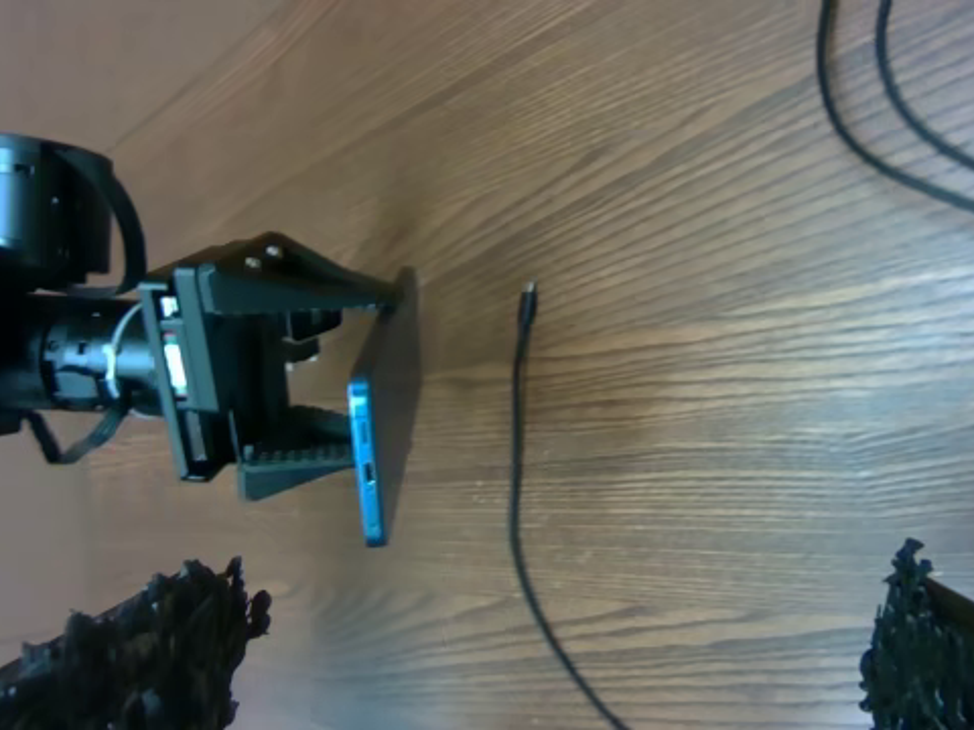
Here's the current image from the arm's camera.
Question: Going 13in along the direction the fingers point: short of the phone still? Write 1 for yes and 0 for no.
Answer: 0

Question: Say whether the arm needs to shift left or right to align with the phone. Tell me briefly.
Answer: Easy: left.

